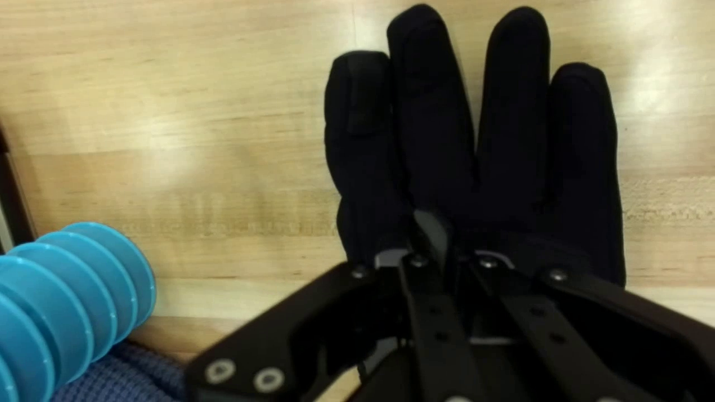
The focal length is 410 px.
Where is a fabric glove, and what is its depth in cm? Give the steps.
Pixel: (514, 146)
Edge pixels: (325, 139), (616, 147)
Size in the image = sqrt((616 - 325)**2 + (147 - 139)**2) = 291 px
Physical size ~ 11.7 cm
Depth = focal length * physical size / size in the image = 410 * 11.7 / 291 = 16.5 cm
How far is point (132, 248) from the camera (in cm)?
24.6
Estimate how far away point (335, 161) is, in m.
0.187
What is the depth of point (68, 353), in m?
0.195
